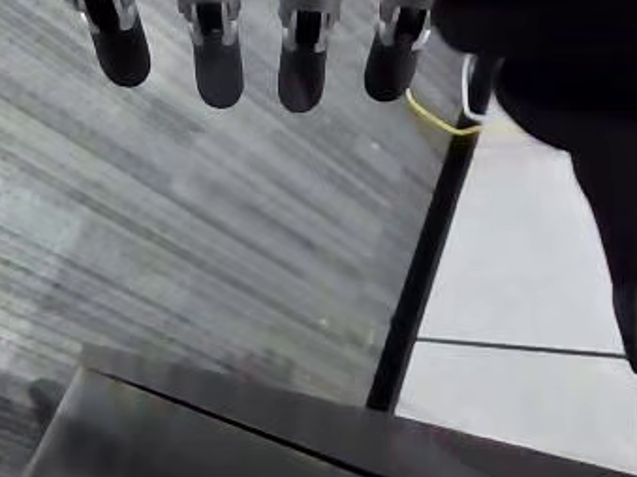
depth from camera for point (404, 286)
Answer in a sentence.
It's 845 mm away.
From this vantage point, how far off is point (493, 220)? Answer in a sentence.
Point (493, 220) sits about 788 mm away.
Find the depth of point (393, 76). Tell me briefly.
Roughly 163 mm.
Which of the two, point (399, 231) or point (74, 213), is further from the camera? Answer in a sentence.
Point (399, 231) is farther.
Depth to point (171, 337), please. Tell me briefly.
654 mm, roughly.
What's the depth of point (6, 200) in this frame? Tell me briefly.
Approximately 572 mm.
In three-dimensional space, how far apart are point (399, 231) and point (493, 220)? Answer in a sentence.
It's about 135 mm.
